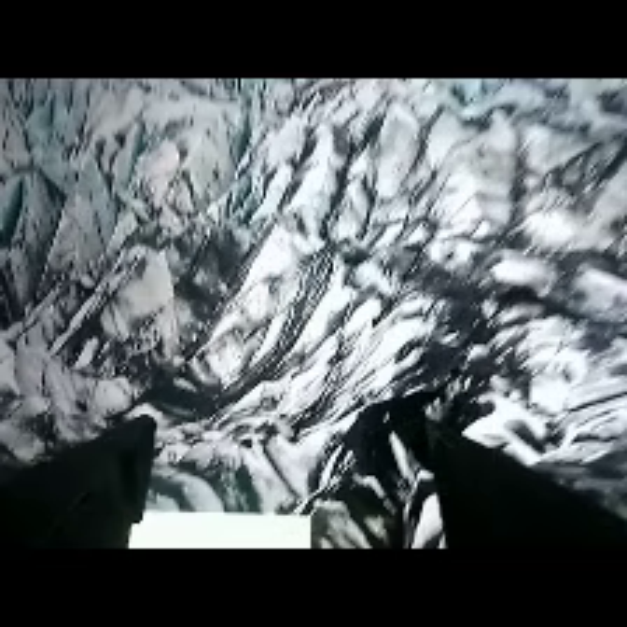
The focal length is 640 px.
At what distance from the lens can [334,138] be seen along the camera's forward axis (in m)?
0.440

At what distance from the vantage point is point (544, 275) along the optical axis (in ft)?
1.313

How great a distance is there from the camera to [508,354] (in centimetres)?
40.6

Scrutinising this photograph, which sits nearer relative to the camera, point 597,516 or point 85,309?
point 597,516

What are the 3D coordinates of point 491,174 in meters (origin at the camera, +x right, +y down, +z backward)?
(0.139, -0.111, -0.411)

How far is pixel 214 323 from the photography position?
18.11 inches

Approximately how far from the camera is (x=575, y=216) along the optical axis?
39.6 cm

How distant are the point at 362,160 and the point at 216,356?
6.62 inches

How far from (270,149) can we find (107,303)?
16.5 centimetres

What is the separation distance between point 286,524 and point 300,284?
16.4 centimetres

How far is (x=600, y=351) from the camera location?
391 millimetres

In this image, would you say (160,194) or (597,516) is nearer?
(597,516)

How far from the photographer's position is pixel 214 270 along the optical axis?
462mm

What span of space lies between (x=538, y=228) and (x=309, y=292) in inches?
5.95

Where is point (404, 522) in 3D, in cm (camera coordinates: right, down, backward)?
(8.5, 11.2, -41.5)

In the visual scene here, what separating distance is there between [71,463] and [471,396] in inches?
12.74

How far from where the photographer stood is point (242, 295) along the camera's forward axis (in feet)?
1.494

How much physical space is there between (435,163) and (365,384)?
152 mm

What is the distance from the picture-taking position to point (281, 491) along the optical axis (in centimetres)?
43.8

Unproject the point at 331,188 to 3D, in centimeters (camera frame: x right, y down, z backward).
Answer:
(4.0, -10.9, -44.0)

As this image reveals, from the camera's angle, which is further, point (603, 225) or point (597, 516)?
point (603, 225)
